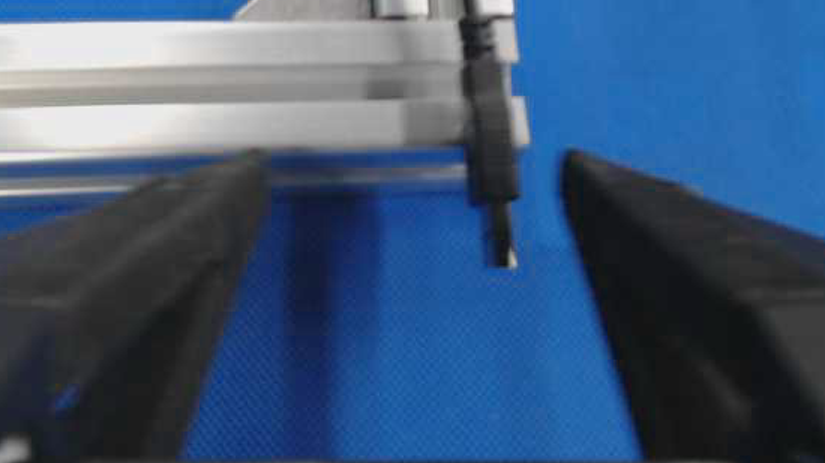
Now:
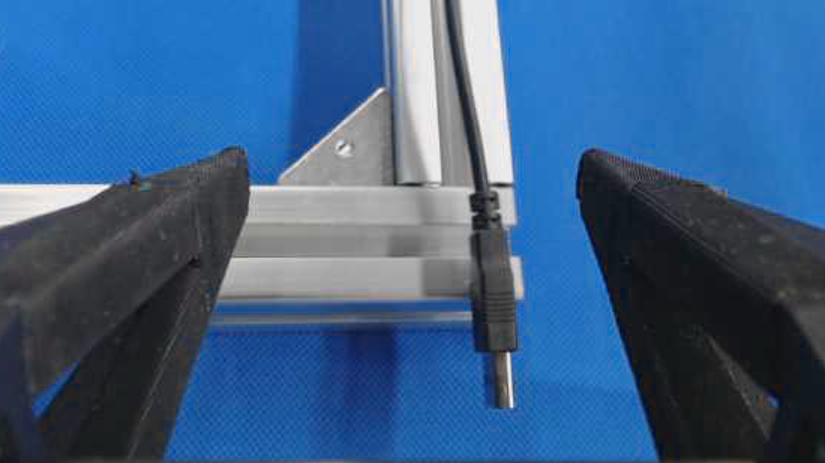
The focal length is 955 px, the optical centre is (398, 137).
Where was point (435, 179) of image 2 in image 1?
[420, 11]
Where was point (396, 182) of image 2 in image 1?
[374, 15]
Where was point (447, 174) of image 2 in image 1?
[435, 4]
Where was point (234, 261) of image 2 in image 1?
[184, 108]
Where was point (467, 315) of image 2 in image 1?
[459, 165]
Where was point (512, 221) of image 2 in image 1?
[512, 56]
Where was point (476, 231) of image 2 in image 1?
[468, 63]
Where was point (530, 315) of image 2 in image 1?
[535, 171]
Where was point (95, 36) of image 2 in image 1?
out of view
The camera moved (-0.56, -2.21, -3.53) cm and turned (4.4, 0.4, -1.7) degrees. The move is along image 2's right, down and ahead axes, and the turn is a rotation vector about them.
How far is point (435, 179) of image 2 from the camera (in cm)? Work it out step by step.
Same point in image 1: (420, 11)
Lens distortion: small
With the camera's turn undone = (420, 11) rotated by (-4.4, -0.4, 1.7) degrees = (416, 86)
Disparity in y = 86 − 179 = -93 px
Pixels from centre = 86 − 137 = -51 px
Depth = (focal length × move down − pixels from centre × move ahead) ÷ disparity = (955 × (-2.21) − (-51) × (-3.53)) ÷ (-93) = (-2110.55 − 180.03) ÷ (-93) = -2290.58 ÷ (-93) = 24.6 cm
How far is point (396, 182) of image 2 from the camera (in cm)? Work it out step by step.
Same point in image 1: (374, 15)
Lens distortion: small
With the camera's turn undone = (374, 15) rotated by (-4.4, -0.4, 1.7) degrees = (370, 88)
Disparity in y = 88 − 182 = -94 px
Pixels from centre = 88 − 137 = -49 px
Depth = (focal length × move down − pixels from centre × move ahead) ÷ disparity = (955 × (-2.21) − (-49) × (-3.53)) ÷ (-94) = (-2110.55 − 172.97) ÷ (-94) = -2283.52 ÷ (-94) = 24.3 cm
